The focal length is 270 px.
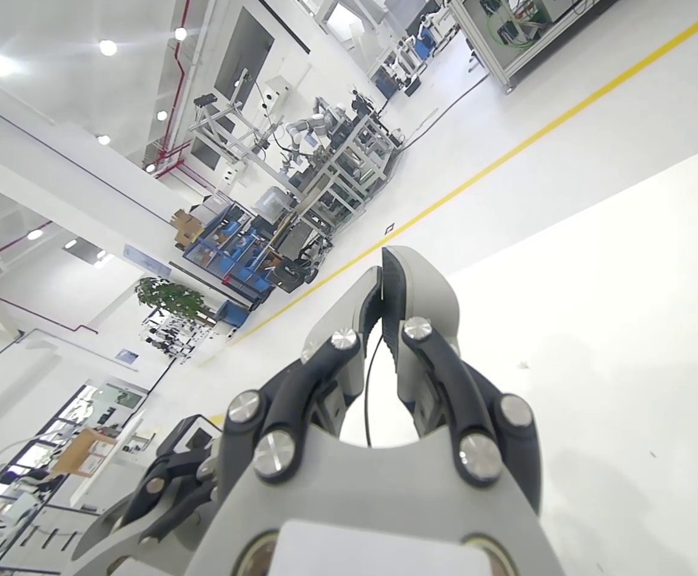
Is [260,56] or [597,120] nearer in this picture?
[597,120]

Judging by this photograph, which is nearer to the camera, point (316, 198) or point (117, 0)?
point (316, 198)

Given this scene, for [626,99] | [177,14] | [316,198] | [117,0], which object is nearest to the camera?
[626,99]

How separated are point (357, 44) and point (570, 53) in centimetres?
551.8

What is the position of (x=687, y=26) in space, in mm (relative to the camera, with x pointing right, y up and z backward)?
(1675, 1293, -1009)

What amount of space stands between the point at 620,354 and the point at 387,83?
7725 millimetres

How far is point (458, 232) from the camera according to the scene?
166.2 centimetres

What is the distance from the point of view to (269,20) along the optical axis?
5566 millimetres

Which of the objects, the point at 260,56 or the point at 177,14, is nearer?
the point at 177,14

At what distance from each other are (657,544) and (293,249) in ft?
13.965

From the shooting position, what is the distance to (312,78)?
6.071m

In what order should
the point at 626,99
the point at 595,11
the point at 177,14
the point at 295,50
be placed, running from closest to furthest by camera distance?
the point at 626,99 < the point at 595,11 < the point at 177,14 < the point at 295,50

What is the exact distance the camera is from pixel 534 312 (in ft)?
0.929

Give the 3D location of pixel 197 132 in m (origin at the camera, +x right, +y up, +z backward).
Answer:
(-2.013, 2.117, -3.721)

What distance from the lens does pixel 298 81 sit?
612.9 centimetres

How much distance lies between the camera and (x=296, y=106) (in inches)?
254.44

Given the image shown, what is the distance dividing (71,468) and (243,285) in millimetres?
3480

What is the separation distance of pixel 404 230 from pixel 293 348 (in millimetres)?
1572

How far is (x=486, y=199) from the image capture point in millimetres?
1619

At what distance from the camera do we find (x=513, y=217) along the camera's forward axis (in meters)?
1.325

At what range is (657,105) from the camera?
960mm

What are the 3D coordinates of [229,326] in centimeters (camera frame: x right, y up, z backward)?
(-235.2, -71.7, -586.2)

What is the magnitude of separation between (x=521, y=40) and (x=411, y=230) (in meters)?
1.881
